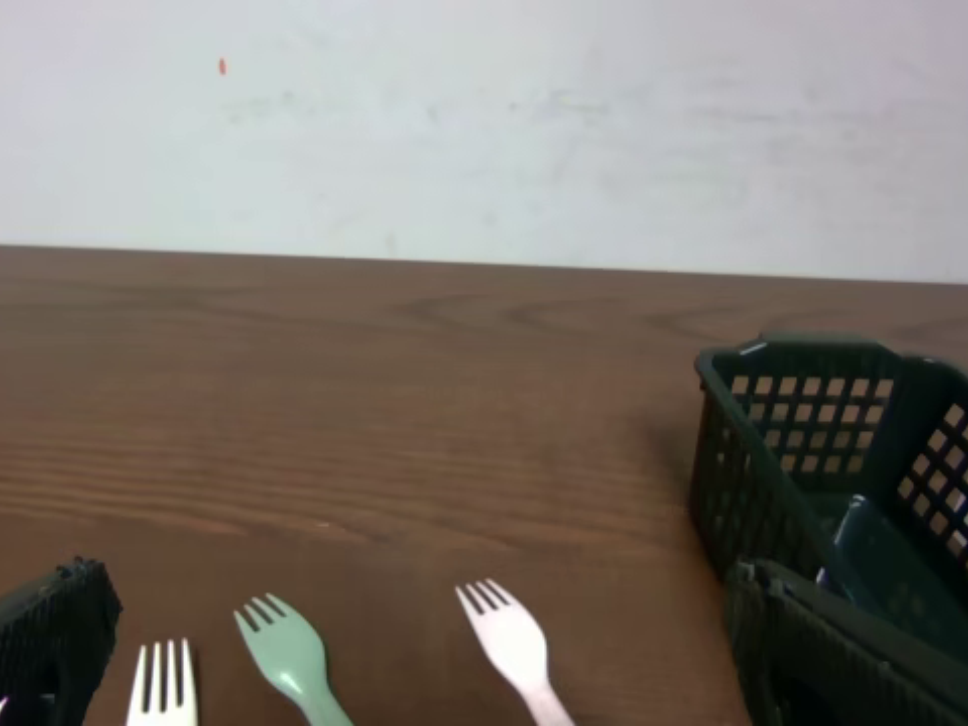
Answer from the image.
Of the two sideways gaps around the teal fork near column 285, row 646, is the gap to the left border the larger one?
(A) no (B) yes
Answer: A
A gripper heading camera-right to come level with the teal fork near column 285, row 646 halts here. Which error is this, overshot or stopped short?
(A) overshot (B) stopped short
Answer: A
